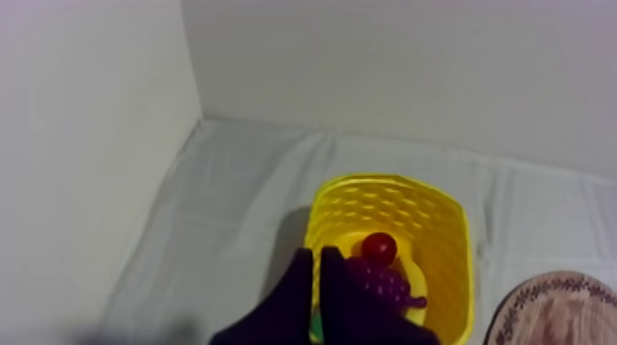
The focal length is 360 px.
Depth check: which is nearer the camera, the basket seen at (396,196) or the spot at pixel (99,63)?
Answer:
the spot at pixel (99,63)
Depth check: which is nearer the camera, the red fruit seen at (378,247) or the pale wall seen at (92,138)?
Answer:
the pale wall
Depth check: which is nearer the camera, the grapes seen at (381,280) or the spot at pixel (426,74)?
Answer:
the grapes seen at (381,280)
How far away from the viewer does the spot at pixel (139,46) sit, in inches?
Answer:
17.4 inches
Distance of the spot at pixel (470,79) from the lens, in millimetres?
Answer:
529 millimetres
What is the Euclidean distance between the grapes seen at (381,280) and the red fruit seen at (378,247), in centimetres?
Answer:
8.7 centimetres
